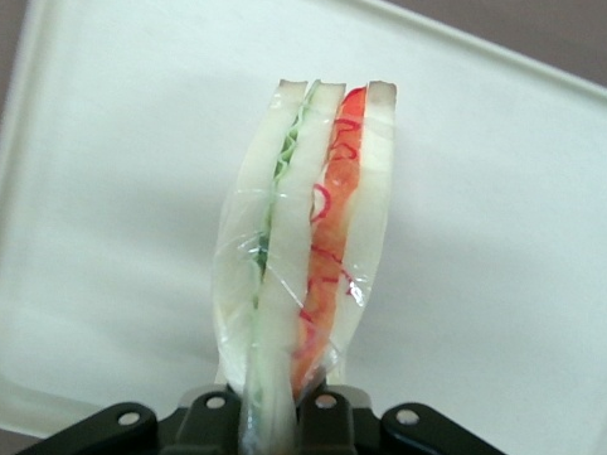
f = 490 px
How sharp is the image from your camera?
Slightly soft and grainy
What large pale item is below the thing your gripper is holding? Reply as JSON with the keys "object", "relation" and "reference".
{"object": "white tray", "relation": "under", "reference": "wrapped sandwich"}
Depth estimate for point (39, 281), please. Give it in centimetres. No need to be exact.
Roughly 26 cm.
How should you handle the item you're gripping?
Hold it gently, because squeezing too hard could crush the soft bread and push out the filling.
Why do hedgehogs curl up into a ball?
They curl up so that their spines protect their soft face and belly from predators.
